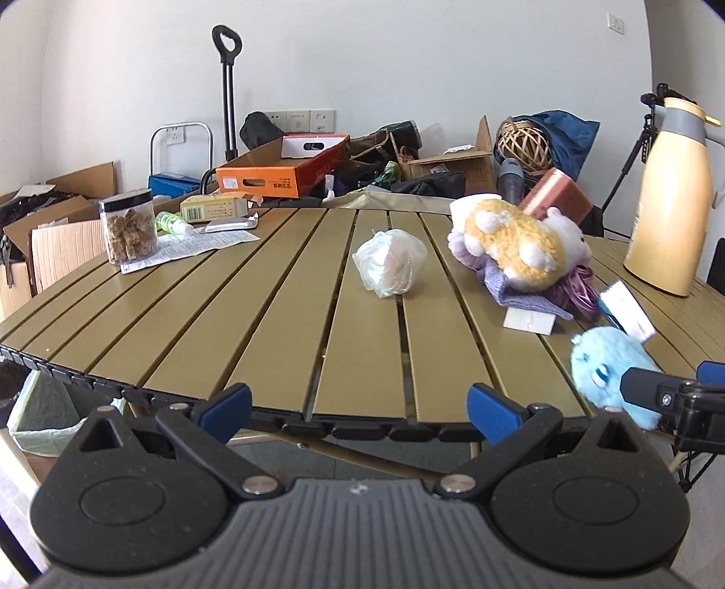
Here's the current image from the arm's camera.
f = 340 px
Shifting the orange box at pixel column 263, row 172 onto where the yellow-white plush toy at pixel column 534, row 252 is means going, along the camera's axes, 36.1 cm to the right, 24.8 cm down and 44.0 cm back.
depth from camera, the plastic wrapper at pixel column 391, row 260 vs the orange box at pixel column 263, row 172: closer
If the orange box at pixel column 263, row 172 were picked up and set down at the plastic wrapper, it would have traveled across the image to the right.
